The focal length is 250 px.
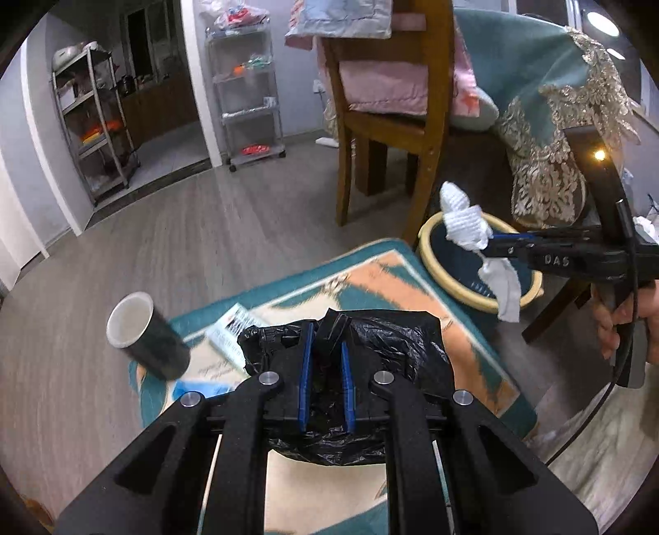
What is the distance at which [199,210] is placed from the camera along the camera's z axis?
1046 mm

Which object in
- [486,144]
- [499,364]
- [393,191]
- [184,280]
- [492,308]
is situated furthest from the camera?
[393,191]

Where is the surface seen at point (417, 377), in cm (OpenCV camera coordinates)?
(4.5, 5.3, 11.1)

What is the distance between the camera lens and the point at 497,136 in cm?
45.0

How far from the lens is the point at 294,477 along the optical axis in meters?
0.216

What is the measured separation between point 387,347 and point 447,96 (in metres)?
0.443

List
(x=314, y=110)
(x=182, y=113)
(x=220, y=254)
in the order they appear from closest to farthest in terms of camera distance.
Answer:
(x=220, y=254), (x=314, y=110), (x=182, y=113)

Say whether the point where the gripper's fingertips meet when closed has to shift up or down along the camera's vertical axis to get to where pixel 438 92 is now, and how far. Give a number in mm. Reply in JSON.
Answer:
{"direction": "up", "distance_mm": 352}

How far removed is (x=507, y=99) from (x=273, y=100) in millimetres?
1169

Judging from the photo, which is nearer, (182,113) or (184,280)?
(184,280)

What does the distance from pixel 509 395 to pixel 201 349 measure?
1.476 feet

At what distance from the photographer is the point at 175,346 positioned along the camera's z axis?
29.1 cm

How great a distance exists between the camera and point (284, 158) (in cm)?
137.1

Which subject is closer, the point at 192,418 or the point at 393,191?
the point at 192,418

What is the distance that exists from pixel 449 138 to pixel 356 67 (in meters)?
0.270

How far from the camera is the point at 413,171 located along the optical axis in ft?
3.115

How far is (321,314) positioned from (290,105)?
59.46 inches

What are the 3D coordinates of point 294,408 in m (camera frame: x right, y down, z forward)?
(-0.009, 0.041, 0.066)

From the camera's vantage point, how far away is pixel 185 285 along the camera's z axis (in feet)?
2.417

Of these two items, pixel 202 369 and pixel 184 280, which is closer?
pixel 202 369

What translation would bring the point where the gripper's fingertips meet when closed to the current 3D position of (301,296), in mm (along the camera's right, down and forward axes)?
(-38, 9, 266)

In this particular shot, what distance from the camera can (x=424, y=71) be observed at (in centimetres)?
33.3

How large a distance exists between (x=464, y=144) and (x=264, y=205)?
2.635 feet

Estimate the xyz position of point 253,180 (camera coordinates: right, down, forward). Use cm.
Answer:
(-36.9, -45.3, 119.7)

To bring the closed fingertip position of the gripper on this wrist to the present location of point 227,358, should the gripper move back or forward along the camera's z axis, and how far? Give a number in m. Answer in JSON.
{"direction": "forward", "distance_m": 0.197}

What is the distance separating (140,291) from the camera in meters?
0.729

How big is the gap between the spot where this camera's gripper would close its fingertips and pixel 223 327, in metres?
0.258
